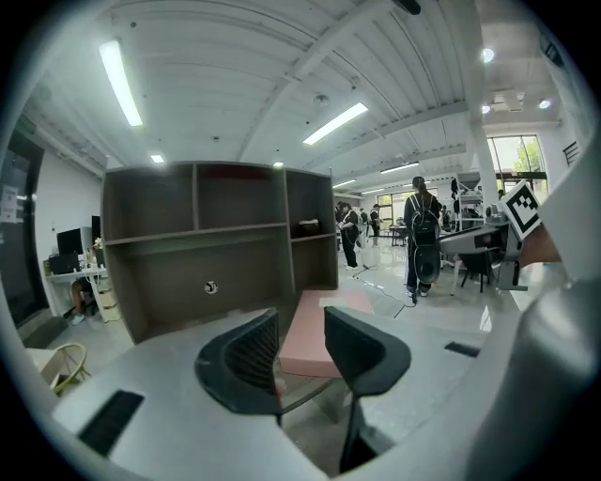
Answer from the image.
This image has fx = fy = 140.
the pink box at (x=343, y=302) z-depth:
46.5 cm
nearest pick (pixel (x=238, y=278), pixel (x=285, y=124)):
pixel (x=238, y=278)
pixel (x=226, y=143) compared to pixel (x=428, y=194), nearer:
pixel (x=428, y=194)
camera depth of pixel (x=300, y=277):
74.1 cm
